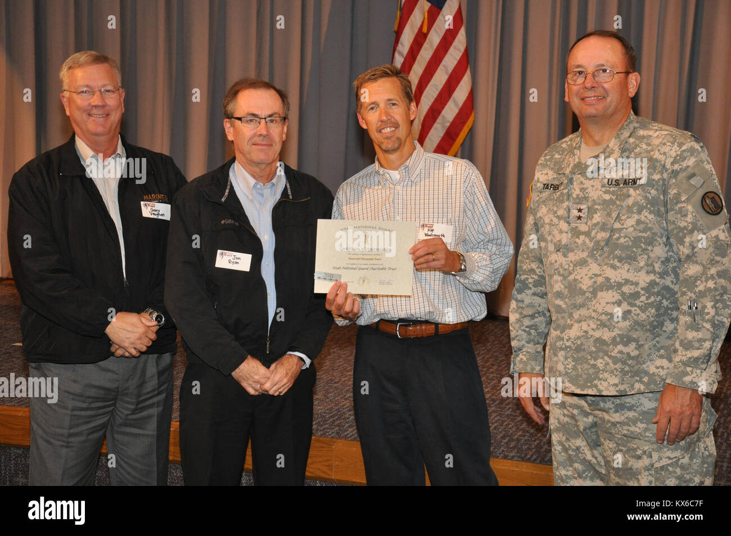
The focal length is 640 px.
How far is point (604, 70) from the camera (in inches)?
84.0

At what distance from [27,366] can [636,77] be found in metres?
4.31

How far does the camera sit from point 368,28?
689 cm

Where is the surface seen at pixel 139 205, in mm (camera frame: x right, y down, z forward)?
(-917, -256, 2598)

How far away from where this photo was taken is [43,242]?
2.45 m

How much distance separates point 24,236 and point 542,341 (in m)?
2.02

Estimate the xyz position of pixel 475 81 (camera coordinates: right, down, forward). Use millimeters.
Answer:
(1149, -1936, 6652)

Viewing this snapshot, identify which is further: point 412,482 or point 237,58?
point 237,58

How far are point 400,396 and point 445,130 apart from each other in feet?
14.0

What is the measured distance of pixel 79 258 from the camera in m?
2.50

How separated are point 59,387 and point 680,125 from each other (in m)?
5.85

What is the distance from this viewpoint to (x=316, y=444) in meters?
3.33

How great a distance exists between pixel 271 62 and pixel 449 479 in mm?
5993

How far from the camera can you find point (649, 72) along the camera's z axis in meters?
6.09

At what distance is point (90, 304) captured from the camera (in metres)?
2.40

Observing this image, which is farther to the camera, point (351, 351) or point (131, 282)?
point (351, 351)

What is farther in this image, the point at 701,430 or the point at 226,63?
the point at 226,63

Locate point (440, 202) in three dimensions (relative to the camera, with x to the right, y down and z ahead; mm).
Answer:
(296, -258, 2525)

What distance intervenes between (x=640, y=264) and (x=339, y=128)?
5.46 metres

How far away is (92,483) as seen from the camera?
2.63 m

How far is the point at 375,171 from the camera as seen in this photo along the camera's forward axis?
2.65 m

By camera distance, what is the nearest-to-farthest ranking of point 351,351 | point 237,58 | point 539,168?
1. point 539,168
2. point 351,351
3. point 237,58

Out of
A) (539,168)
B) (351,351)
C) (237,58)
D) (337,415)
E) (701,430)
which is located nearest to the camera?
(701,430)
